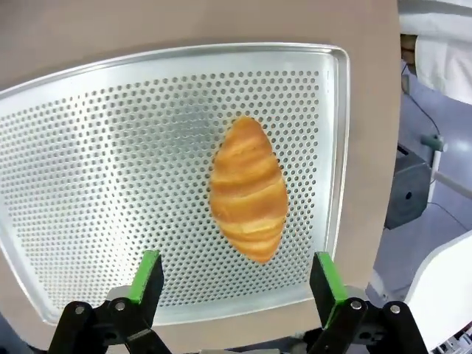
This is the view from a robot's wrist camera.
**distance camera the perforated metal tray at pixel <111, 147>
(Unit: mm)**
approx. 225 mm

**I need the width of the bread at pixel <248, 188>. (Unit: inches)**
approx. 2.6 in

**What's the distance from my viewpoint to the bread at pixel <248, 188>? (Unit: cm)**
approx. 21.6 cm

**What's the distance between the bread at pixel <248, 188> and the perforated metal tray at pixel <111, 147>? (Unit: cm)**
approx. 12.9 cm

